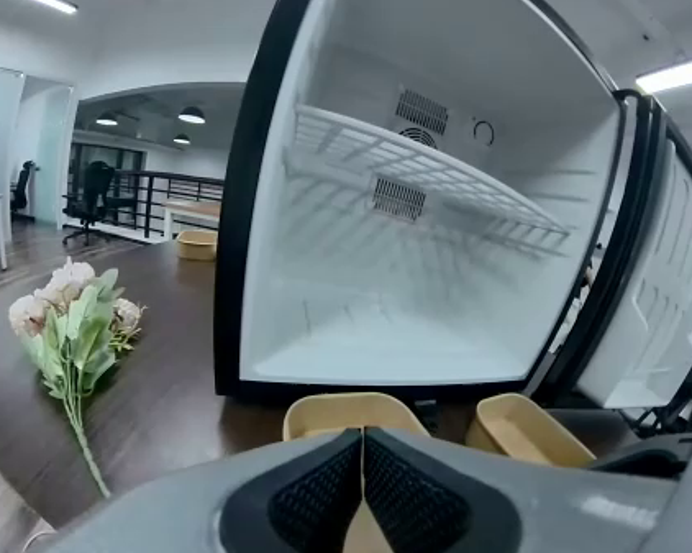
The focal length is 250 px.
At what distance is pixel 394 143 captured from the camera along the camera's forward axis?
19.5cm

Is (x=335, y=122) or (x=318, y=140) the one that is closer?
(x=335, y=122)

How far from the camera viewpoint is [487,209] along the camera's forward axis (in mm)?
351

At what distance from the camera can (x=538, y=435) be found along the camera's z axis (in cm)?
21.4

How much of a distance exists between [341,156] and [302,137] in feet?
0.233

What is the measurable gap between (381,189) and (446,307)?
10.14 inches

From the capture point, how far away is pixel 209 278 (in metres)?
0.504

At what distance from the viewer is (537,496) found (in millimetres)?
39

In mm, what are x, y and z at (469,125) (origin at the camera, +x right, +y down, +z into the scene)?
(209, -269, 372)

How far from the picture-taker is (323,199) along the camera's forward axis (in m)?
0.368

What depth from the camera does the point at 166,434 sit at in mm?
163

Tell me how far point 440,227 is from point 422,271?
3.41 inches

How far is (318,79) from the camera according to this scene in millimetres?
307

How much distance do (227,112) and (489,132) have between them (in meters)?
4.183

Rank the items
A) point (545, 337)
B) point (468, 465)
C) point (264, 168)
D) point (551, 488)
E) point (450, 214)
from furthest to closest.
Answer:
1. point (450, 214)
2. point (545, 337)
3. point (264, 168)
4. point (468, 465)
5. point (551, 488)

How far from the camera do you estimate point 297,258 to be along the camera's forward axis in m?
0.385

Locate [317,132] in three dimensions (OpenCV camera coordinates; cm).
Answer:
(-2.7, -13.2, 21.4)

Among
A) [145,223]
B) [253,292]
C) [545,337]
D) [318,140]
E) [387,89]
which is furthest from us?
[145,223]

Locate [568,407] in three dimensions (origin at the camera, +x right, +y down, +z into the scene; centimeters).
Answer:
(33.1, 18.9, 25.4)

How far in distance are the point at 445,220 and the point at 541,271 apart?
186 millimetres

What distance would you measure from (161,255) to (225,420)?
1.841ft

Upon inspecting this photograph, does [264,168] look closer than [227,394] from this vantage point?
Yes
